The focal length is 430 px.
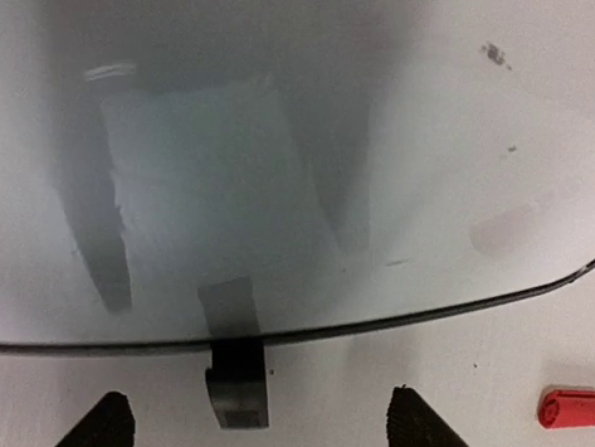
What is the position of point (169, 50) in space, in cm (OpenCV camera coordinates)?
(-1.2, -1.7, 3.9)

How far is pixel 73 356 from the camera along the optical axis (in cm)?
10.8

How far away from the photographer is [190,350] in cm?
11.6

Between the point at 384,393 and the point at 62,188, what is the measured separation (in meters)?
0.11

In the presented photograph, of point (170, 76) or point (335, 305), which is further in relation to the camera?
point (335, 305)

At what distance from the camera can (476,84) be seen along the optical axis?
0.05 m

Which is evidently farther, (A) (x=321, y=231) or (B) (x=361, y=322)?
(B) (x=361, y=322)

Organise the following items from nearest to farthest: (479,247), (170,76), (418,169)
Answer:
1. (170,76)
2. (418,169)
3. (479,247)

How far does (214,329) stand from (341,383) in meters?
0.04

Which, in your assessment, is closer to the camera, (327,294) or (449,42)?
(449,42)

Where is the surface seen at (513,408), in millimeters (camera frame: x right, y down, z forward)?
(78, 66, 133)

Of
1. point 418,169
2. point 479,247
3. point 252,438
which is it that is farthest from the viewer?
point 252,438

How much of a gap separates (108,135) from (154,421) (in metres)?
0.09

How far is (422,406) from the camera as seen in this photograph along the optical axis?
0.08 m

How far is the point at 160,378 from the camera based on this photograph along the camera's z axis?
113 mm

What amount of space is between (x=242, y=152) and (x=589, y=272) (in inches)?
6.54

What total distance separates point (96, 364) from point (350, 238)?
83mm

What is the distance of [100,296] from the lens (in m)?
0.08

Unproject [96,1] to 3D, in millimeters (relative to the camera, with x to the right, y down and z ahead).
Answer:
(-18, -20, 32)

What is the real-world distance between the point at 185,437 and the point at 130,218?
0.08 meters

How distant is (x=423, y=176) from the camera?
0.210 feet

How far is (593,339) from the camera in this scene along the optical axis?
0.15 m

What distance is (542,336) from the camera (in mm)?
141
